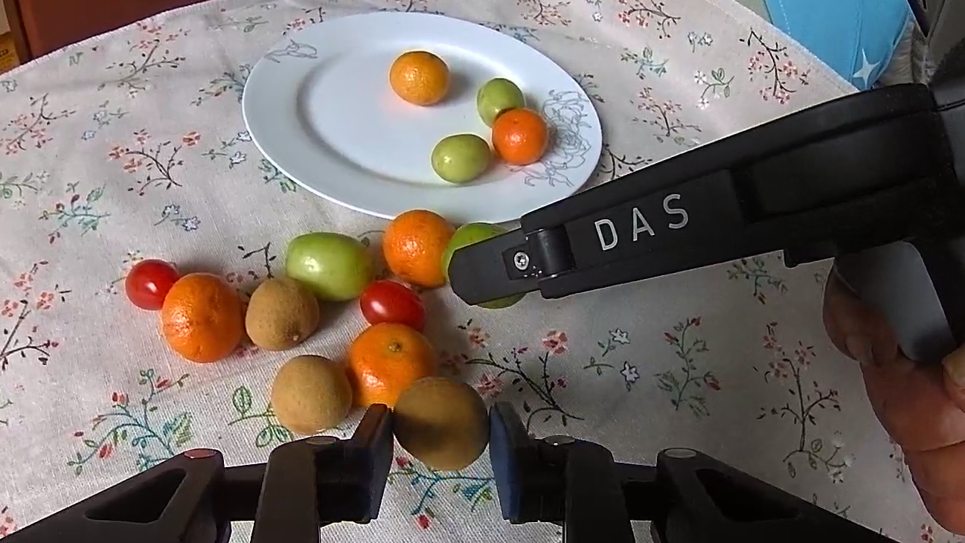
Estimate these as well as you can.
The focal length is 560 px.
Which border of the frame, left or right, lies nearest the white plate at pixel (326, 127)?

Left.

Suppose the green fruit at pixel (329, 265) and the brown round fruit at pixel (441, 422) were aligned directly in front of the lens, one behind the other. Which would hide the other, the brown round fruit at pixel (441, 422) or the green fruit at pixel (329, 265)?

The brown round fruit.

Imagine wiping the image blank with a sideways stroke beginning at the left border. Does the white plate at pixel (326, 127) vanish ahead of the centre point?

Yes.

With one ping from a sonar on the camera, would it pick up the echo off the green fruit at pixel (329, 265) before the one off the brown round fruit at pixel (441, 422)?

No.

